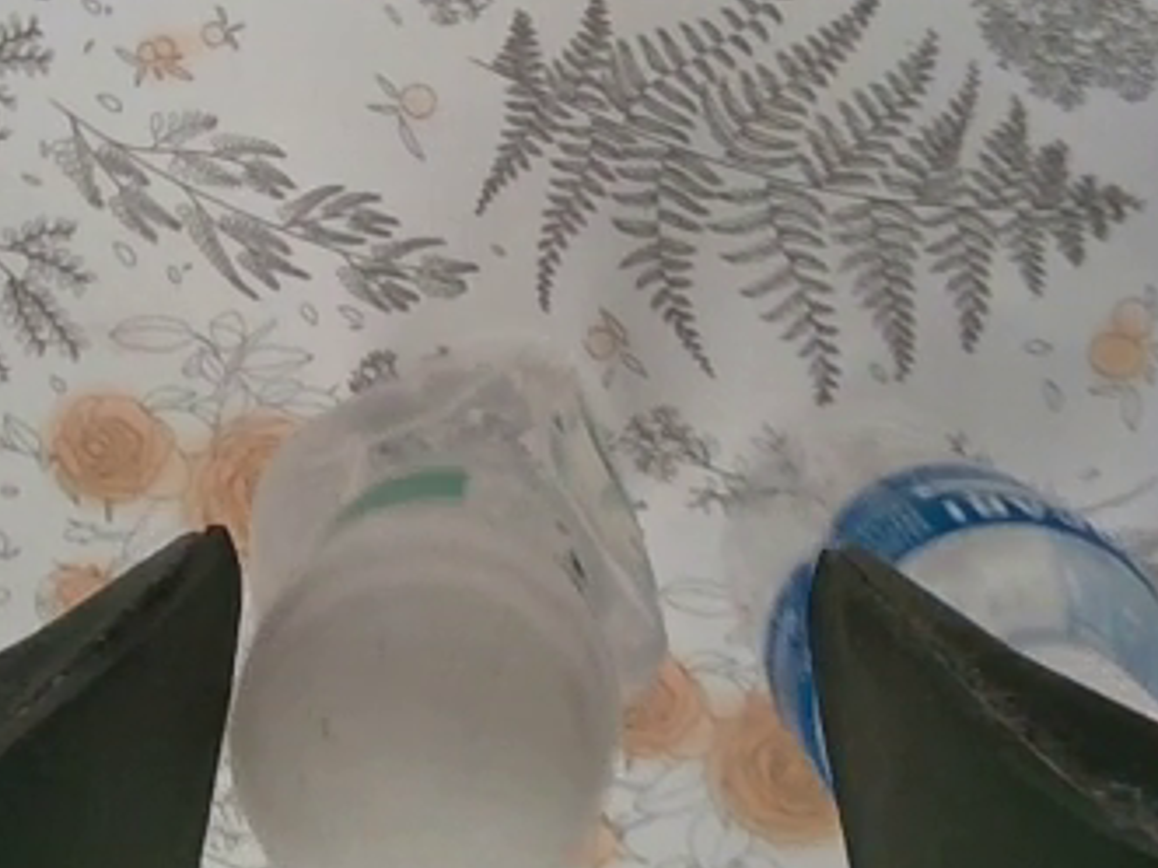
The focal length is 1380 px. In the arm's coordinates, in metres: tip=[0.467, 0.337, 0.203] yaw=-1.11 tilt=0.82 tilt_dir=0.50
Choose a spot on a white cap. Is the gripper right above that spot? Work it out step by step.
White cap: at (421, 750)
Where the gripper would land: (523, 563)
Gap right in the image ≈ -0.011 m
Gap up in the image ≈ -0.019 m
Image right, in the arm's axes = (cos(yaw), sin(yaw)) = (cos(-1.11), sin(-1.11)) = (0.445, -0.896)
Image up, in the arm's axes = (-sin(yaw), cos(yaw)) = (0.896, 0.445)
Move = gap right × image right + gap up × image up = -0.011 × (0.445, -0.896) + (-0.019) × (0.896, 0.445) = (-0.022, 0.001) m
New position = tip + move = (0.467, 0.337) + (-0.022, 0.001) = (0.445, 0.338) m
Length of the move = √((-0.022)² + 0.001²) = 0.022 m
Lined up (within 0.02 m)? 0.022 ≥ 0.02, so no
